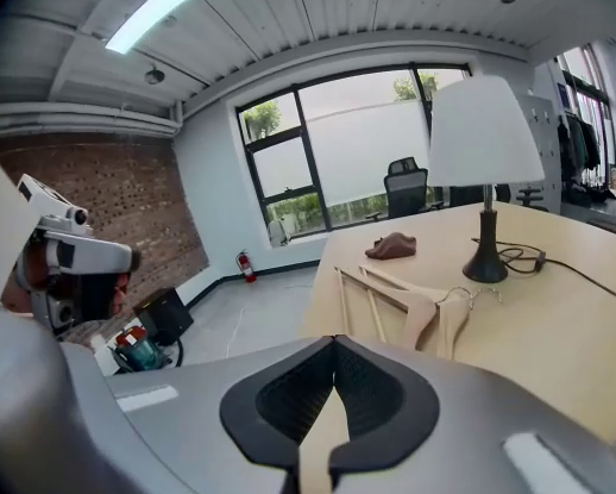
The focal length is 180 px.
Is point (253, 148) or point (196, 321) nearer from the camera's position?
point (196, 321)

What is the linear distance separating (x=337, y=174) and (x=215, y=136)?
1842 mm

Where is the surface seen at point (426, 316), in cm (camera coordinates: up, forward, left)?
(-10.6, 22.4, -17.6)

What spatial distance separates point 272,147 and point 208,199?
1.237 metres

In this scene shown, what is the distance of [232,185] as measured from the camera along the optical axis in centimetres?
245.1

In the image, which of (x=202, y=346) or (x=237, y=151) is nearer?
(x=202, y=346)

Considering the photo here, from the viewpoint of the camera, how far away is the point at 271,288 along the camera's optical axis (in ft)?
7.551

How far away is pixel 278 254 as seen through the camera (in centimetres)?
263.5

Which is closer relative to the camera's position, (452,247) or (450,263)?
(450,263)

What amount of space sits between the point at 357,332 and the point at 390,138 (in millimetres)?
2609

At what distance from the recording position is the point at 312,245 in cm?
250.1

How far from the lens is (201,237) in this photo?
2.823m

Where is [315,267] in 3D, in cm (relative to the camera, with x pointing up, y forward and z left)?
(-29.0, 255.8, -10.8)

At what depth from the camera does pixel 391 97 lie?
6.063ft

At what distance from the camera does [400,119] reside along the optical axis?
1.928 m

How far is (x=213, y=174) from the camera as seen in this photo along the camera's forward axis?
2448 millimetres

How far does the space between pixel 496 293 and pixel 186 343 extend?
231.4cm
